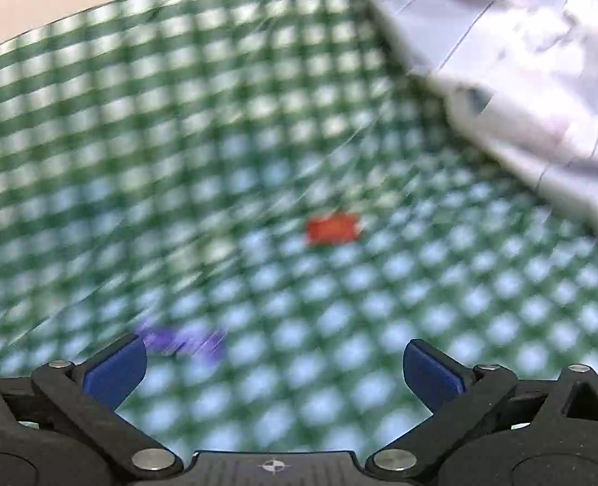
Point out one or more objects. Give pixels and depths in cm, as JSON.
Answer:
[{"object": "pale sheet", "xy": [553, 69], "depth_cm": 62.1}, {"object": "purple snack bar", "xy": [183, 342], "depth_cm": 49.4}, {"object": "red packet", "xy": [332, 229], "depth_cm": 64.4}]

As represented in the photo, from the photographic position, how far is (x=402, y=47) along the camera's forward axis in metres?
0.654

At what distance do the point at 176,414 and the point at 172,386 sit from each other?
4.2 cm

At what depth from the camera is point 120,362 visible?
0.102m

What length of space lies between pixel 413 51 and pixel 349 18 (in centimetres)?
13.1

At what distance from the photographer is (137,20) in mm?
549

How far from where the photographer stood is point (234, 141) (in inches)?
25.32

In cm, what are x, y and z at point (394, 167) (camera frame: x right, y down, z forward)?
(17.4, -13.7, 72.6)

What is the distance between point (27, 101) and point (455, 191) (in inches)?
28.91

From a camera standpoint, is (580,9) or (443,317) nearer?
(443,317)

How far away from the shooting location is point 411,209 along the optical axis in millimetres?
661

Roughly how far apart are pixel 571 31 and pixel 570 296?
0.541 metres

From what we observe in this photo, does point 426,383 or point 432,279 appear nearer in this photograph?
point 426,383

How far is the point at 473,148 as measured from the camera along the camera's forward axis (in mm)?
769

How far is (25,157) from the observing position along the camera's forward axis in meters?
0.536

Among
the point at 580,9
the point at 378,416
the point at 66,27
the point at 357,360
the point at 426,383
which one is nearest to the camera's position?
the point at 426,383

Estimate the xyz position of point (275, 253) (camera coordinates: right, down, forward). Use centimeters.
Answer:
(-3.5, 1.6, 62.3)

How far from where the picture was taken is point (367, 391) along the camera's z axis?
1.327 feet
